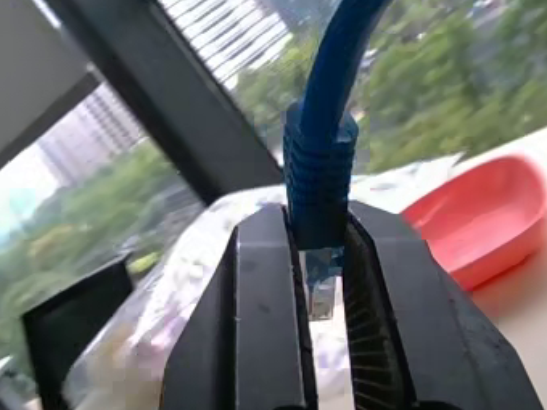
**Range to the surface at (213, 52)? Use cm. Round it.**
128 centimetres

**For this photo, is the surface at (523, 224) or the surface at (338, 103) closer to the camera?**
the surface at (338, 103)

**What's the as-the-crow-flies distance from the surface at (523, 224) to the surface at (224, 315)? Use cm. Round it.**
43 centimetres

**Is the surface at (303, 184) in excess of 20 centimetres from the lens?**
no

